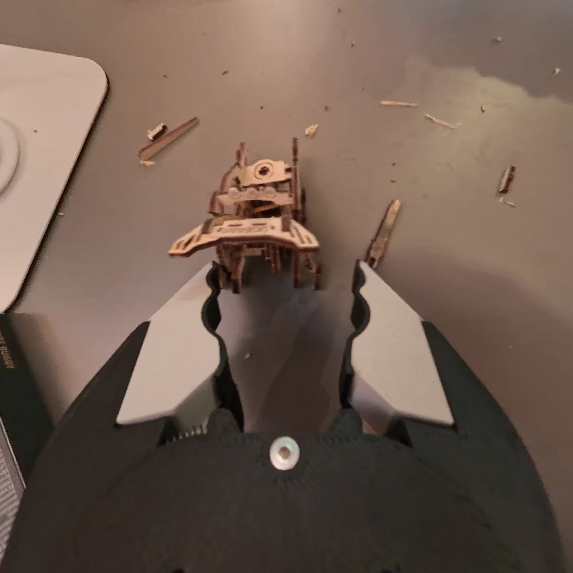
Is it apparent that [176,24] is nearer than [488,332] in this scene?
No

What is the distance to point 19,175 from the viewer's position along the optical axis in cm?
18.8

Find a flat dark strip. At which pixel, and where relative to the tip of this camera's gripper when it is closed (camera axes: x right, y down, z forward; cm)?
(383, 232), offset (6.3, -2.0, 0.6)

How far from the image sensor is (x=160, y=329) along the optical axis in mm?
85

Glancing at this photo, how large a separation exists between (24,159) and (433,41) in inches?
12.99

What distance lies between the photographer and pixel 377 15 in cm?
18.9

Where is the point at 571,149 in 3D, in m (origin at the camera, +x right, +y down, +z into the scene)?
(0.189, -0.091, 0.159)

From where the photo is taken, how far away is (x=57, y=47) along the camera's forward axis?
211 mm

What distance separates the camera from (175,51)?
0.657 ft

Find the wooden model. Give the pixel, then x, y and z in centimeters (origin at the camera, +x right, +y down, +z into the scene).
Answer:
(257, 229), at (-1.3, -2.5, 10.6)

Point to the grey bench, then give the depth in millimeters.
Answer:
(434,279), 154 millimeters

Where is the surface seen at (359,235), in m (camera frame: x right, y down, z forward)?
(0.050, -0.034, 0.163)

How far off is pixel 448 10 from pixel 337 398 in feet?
0.977

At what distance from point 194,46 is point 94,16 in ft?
0.340

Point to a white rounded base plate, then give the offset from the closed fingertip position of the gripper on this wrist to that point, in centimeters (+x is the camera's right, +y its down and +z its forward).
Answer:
(46,155), offset (-18.9, -8.8, 3.8)

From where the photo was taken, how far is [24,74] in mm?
204

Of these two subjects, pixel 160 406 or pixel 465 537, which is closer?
pixel 465 537

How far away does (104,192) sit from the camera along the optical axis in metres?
0.184

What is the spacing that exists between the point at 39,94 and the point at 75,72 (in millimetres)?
35

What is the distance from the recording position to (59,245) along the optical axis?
18.0cm

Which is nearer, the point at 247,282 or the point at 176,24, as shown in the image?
the point at 247,282

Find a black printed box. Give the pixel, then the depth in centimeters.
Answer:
(12, 403), 14.5 centimeters
